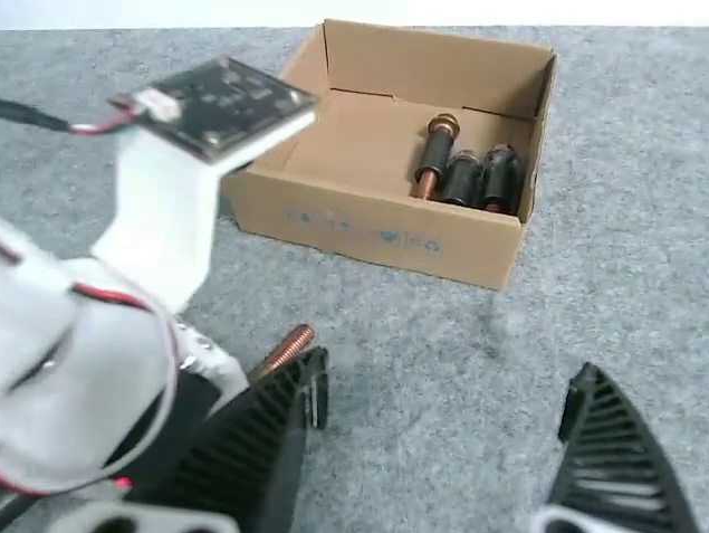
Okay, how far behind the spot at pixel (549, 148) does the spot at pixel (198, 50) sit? 10.0 cm
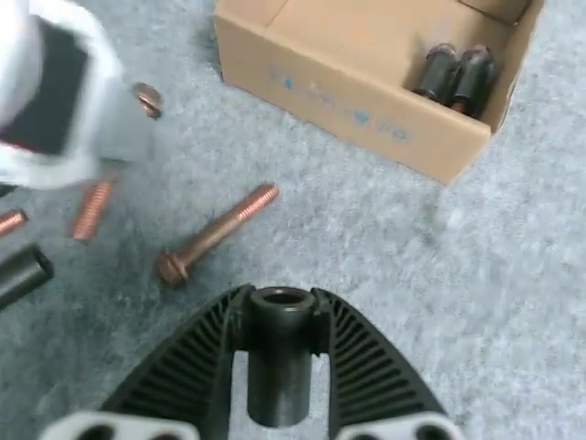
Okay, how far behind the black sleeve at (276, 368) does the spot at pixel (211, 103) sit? 13.5 cm
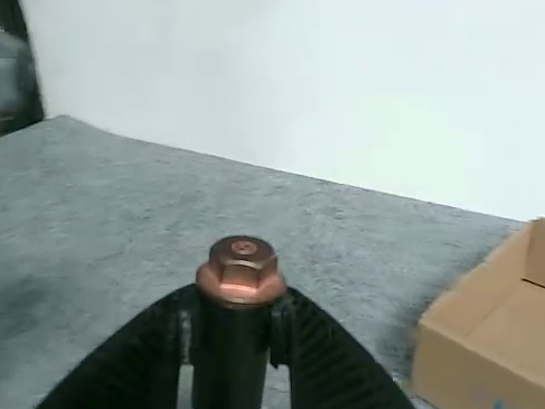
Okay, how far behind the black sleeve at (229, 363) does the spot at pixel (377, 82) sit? 35.7 cm
